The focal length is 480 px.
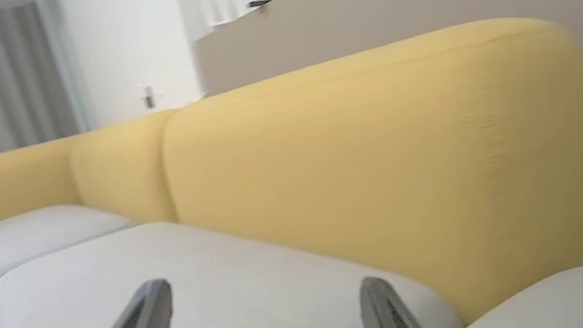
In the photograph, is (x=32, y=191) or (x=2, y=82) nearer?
(x=32, y=191)

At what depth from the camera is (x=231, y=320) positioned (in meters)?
0.624

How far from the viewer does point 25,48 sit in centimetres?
323.9

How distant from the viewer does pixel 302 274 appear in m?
0.772

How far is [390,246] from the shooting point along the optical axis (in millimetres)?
796

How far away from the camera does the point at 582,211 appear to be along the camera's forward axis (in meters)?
0.777

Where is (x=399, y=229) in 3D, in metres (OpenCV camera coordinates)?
(0.174, 0.106, 0.778)

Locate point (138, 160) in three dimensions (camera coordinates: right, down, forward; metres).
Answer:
(-0.515, -0.011, 1.638)

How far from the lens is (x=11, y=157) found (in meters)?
2.411

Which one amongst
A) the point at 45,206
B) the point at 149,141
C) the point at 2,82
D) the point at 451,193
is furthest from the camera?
the point at 2,82

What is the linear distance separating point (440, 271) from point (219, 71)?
1239 millimetres

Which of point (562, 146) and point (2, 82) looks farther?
point (2, 82)

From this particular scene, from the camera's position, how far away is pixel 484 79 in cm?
67.3

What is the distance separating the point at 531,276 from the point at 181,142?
995 millimetres

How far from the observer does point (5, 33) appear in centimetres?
317.6

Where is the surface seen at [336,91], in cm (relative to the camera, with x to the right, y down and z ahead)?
(7.7, -12.1, 87.6)

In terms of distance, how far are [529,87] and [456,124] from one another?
0.351 ft

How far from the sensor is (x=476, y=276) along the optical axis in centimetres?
69.4

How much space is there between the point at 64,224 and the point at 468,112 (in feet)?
5.130

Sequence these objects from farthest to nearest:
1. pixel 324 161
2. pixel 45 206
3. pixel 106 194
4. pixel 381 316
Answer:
pixel 45 206
pixel 106 194
pixel 324 161
pixel 381 316

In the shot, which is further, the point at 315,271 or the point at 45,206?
the point at 45,206

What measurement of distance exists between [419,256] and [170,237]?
0.662 meters

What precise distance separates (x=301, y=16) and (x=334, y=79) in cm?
52.0
